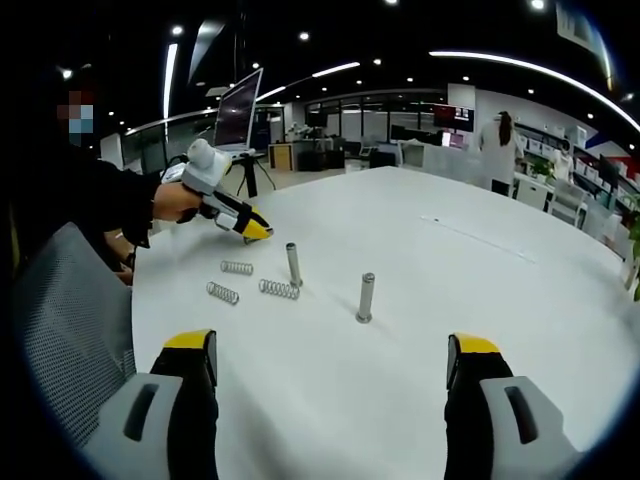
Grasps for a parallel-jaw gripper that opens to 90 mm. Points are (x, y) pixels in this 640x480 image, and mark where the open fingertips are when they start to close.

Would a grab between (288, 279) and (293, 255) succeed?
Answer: Yes

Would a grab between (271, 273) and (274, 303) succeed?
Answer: No

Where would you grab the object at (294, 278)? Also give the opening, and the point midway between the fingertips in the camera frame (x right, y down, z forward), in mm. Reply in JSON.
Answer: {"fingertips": [[275, 268], [312, 264]], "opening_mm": 47, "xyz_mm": [-42, 28, 256]}

